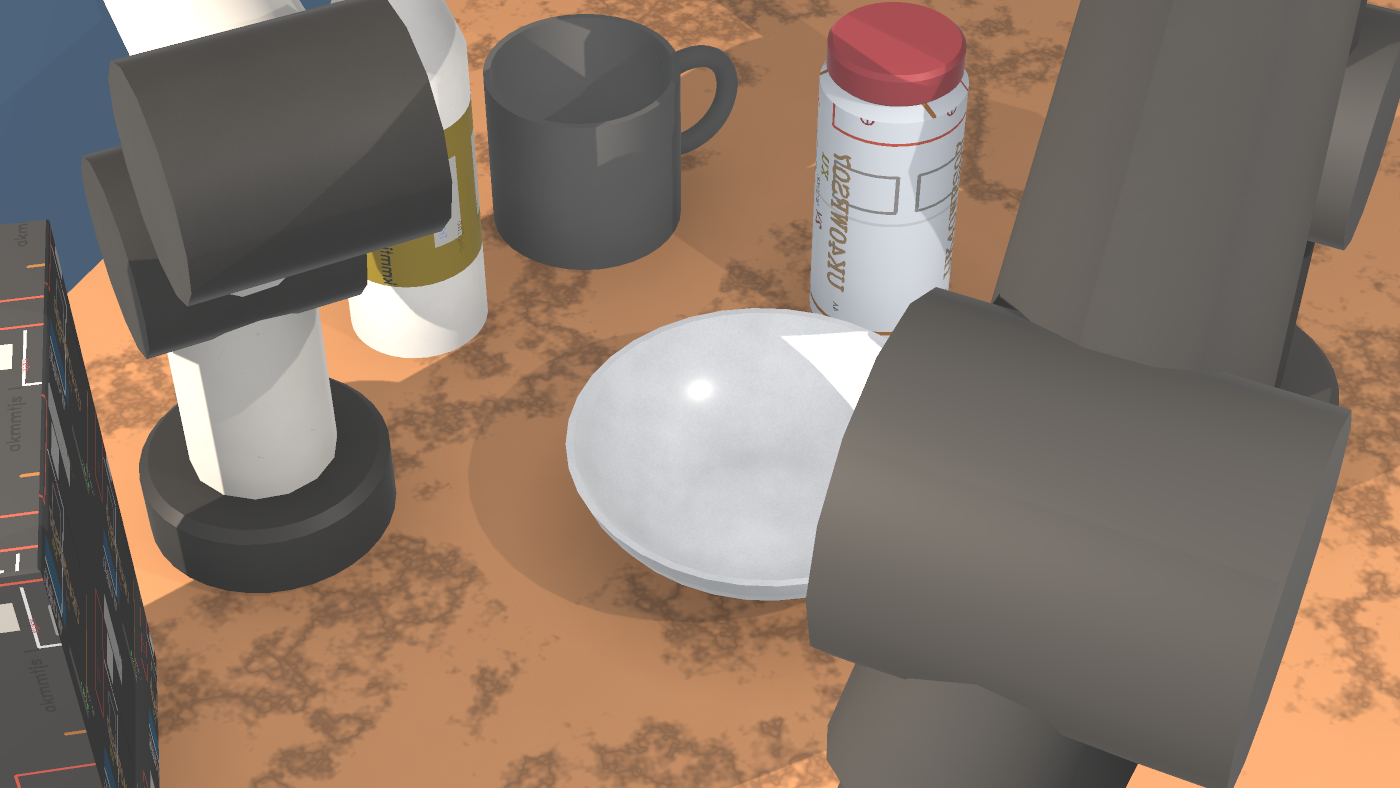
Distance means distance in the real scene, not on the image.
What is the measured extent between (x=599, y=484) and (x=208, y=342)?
16.5 cm

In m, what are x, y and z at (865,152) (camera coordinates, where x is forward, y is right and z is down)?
(0.917, 0.066, -0.097)

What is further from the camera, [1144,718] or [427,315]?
[427,315]

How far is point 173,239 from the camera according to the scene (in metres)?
0.66

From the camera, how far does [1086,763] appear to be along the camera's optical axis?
0.49 m

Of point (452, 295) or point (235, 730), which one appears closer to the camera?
point (235, 730)

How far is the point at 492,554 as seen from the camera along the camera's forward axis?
90.3cm

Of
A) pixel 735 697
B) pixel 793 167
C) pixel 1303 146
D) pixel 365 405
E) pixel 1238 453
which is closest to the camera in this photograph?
pixel 1238 453

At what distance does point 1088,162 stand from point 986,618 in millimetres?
114

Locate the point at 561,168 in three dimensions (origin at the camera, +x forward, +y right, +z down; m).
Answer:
(0.993, -0.060, -0.098)

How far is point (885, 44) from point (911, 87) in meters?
0.03

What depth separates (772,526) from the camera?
2.983 feet

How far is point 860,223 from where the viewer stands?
3.089ft

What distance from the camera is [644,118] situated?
0.99 meters

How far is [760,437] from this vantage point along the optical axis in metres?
0.95

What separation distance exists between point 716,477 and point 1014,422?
18.13 inches

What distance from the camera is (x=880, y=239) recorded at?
944 mm

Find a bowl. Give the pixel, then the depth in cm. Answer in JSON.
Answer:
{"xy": [721, 444], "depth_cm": 94.3}
